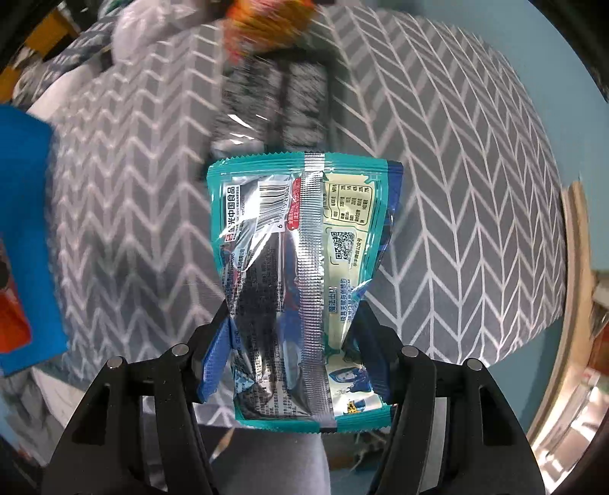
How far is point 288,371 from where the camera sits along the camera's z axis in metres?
0.087

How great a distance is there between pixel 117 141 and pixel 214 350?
0.578 feet

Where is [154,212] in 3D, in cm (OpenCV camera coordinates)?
(-9.0, -2.2, 13.0)

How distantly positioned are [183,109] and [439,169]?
0.175 meters

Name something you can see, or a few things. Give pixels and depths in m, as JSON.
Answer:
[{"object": "chevron cloth", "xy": [456, 190], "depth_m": 0.118}, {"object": "teal snack bag", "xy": [300, 266], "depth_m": 0.087}]

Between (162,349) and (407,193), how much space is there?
0.184 m

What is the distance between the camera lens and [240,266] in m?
0.092

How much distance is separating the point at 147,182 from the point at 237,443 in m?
0.195

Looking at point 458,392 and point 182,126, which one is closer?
point 458,392

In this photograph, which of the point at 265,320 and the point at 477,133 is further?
the point at 477,133

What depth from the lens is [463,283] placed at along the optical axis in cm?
12.0

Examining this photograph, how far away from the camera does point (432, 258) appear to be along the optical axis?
4.77 inches

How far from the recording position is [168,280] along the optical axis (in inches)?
5.06

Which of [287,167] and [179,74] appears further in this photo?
[179,74]

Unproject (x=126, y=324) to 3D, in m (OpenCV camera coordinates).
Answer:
(-0.121, 0.057, 0.130)

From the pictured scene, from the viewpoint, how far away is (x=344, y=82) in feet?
0.416

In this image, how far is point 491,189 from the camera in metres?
0.115

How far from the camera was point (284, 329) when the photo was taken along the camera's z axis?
89 mm
